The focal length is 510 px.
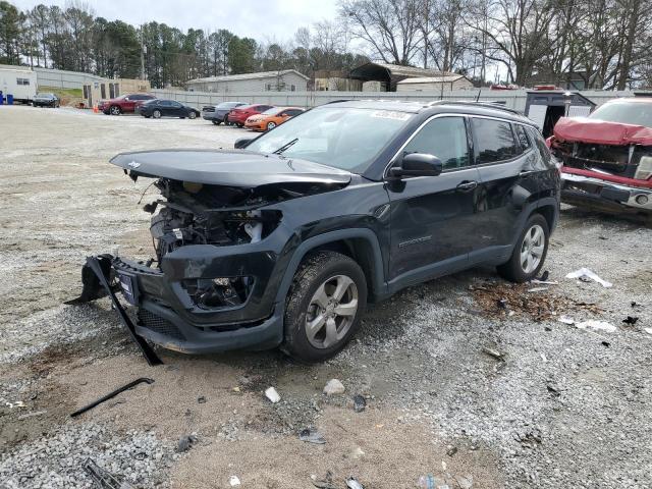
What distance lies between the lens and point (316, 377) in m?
3.39

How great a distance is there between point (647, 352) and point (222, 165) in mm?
3596

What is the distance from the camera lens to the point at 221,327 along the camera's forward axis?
309 centimetres

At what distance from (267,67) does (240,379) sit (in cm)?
8167

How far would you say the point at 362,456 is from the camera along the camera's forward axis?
2689 millimetres

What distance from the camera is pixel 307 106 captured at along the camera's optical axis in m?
38.0

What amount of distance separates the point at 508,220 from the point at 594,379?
68.7 inches

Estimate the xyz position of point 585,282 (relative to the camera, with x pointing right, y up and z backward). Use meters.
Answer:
(2.88, -0.42, -5.62)

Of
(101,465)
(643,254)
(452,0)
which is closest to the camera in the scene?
(101,465)

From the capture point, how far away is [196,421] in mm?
2883

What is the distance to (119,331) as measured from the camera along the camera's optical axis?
3850 mm

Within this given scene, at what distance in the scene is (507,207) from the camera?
15.8 feet

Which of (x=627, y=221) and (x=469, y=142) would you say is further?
(x=627, y=221)

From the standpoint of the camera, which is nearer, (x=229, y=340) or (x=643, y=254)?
(x=229, y=340)

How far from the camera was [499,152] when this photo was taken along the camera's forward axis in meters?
4.85

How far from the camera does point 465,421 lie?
3.05 m

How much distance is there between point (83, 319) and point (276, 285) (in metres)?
1.94

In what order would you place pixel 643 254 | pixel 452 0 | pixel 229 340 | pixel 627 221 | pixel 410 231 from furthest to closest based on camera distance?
pixel 452 0 > pixel 627 221 > pixel 643 254 > pixel 410 231 > pixel 229 340

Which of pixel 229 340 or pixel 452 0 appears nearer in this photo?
pixel 229 340

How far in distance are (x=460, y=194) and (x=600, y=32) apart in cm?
3989

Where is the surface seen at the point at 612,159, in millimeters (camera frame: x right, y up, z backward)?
(4707, 1396, -8297)

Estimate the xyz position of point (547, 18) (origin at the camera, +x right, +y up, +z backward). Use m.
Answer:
(18.16, 18.50, -41.44)

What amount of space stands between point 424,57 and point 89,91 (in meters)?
38.9
